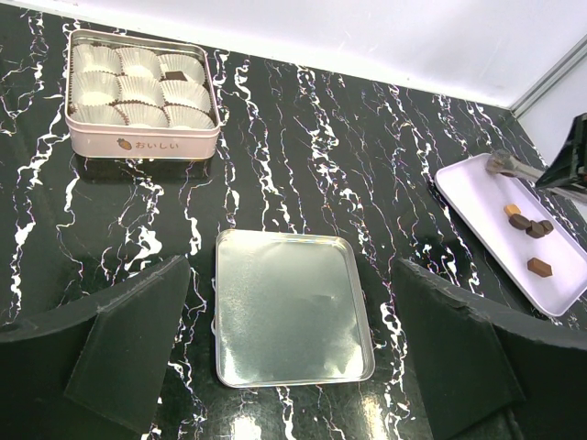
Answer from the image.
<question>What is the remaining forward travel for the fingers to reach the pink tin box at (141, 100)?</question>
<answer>roughly 365 millimeters</answer>
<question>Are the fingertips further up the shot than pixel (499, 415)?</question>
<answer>yes</answer>
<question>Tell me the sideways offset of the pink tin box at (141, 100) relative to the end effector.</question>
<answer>212 millimeters left</answer>
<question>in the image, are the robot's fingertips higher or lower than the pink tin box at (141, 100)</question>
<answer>lower</answer>
